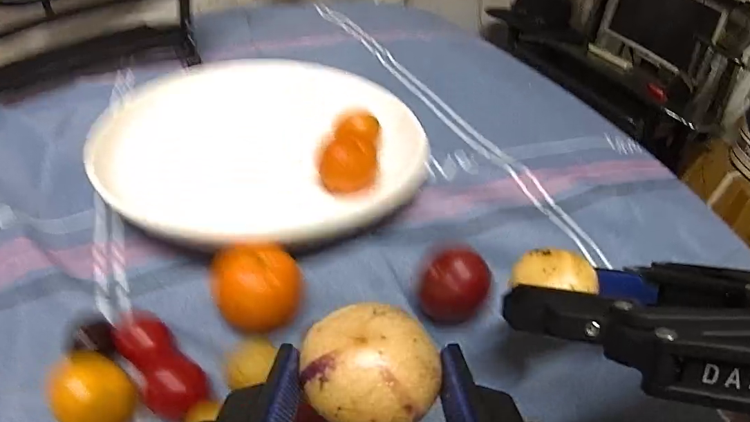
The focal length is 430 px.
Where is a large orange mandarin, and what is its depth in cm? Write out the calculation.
Location: (254, 279)
Edges: (211, 288), (301, 288)
Span in the image = 301 - 211 = 90 px
Actual span: about 4.4 cm
Depth = focal length * actual span / span in the image = 430 * 4.4 / 90 = 21.0 cm
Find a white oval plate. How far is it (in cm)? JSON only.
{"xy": [208, 154], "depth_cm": 30.7}
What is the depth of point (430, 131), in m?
0.365
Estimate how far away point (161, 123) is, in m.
0.321
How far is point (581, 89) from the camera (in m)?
0.981
